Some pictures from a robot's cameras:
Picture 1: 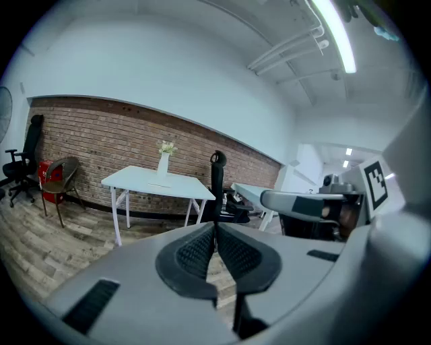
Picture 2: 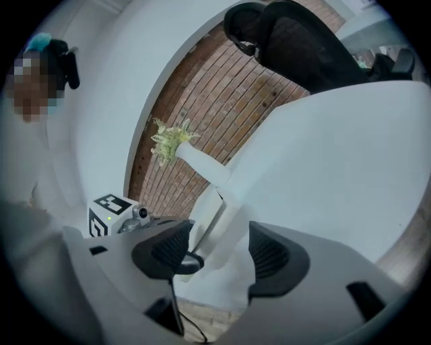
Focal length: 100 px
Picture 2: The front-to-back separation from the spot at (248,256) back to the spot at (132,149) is 60.1 centimeters.
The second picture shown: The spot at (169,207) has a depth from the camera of 105.3 centimeters.
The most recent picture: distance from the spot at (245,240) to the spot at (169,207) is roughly 111.8 centimeters
